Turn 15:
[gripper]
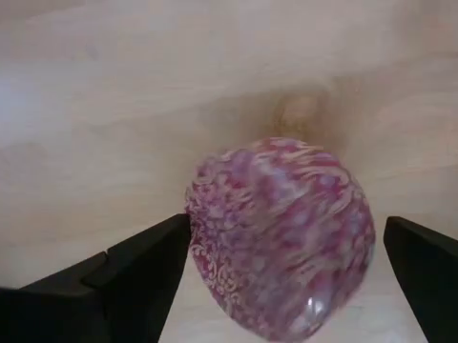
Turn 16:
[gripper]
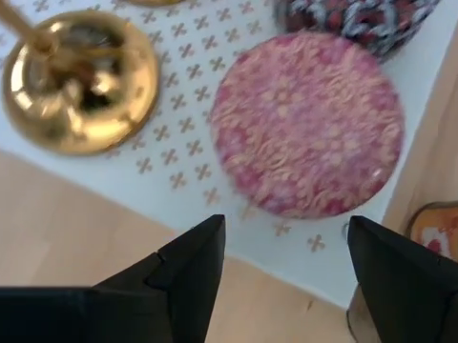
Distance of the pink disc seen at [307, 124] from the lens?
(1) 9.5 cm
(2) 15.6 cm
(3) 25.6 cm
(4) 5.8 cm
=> (1) 9.5 cm
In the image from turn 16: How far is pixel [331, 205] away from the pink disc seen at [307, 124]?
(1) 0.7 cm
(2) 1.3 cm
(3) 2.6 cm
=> (3) 2.6 cm
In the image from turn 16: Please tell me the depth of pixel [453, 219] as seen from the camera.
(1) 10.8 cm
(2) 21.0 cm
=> (2) 21.0 cm
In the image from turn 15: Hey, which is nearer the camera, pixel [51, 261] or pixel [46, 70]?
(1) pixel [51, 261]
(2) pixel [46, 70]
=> (2) pixel [46, 70]
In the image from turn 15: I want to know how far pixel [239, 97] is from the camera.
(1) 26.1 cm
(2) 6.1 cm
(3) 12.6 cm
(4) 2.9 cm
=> (3) 12.6 cm
